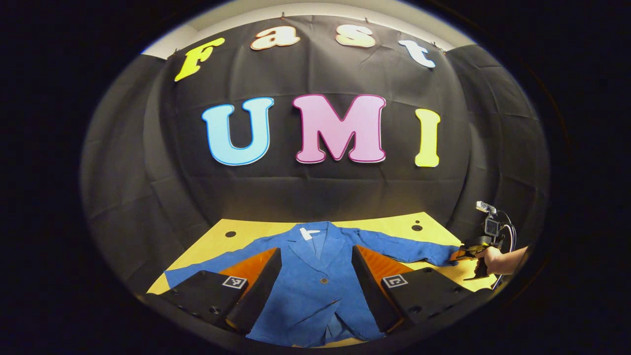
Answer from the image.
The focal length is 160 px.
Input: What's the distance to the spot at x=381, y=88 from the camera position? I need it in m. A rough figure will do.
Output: 0.49m
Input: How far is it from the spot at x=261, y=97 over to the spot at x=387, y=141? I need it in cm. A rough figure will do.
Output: 56cm
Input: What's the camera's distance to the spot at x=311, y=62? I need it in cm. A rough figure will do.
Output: 47cm
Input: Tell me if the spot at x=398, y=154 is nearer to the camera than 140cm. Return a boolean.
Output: True
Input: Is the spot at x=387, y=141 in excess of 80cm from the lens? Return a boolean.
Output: False
